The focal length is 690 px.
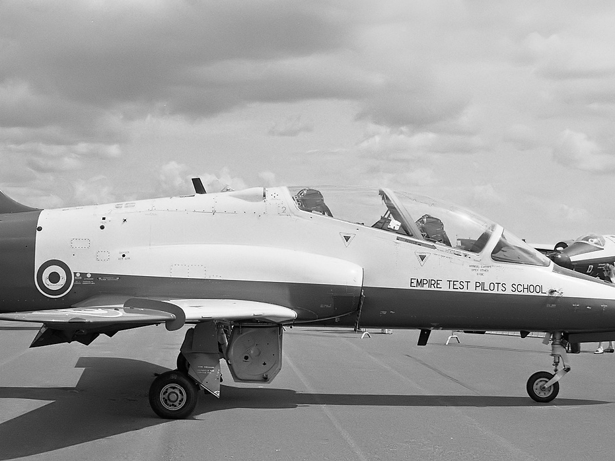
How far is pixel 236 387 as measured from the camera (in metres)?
9.69

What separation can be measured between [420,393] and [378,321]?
135 cm

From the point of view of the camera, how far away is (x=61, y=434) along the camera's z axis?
6.43 m

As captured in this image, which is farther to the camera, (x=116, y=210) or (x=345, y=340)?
(x=345, y=340)

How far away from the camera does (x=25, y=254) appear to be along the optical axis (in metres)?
8.35

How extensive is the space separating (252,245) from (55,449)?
11.8ft

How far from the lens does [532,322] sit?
9028 millimetres

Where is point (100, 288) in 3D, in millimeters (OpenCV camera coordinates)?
(-2566, 715, 8361)

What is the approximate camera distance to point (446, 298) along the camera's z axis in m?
8.88

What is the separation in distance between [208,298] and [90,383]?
2508 millimetres

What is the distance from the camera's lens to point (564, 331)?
30.1ft

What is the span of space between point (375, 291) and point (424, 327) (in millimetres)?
875

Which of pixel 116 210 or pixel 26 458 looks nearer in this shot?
pixel 26 458

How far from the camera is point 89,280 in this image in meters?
8.37

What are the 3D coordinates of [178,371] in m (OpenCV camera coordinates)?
(-1.47, 1.61, 7.74)

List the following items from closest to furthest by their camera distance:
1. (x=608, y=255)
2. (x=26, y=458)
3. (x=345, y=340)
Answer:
1. (x=26, y=458)
2. (x=345, y=340)
3. (x=608, y=255)

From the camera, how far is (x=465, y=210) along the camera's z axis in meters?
9.45

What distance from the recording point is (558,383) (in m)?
9.41

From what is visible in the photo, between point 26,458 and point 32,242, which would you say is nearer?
point 26,458

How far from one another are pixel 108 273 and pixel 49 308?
0.87 metres

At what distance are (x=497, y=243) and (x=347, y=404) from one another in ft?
9.22

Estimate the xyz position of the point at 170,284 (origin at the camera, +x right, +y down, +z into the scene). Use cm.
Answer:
(-168, 67, 834)

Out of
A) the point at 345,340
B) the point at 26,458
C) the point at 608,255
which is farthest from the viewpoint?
the point at 608,255
